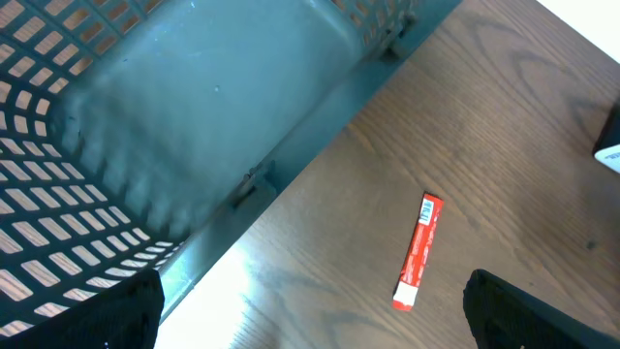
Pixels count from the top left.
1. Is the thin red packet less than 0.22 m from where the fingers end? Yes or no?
No.
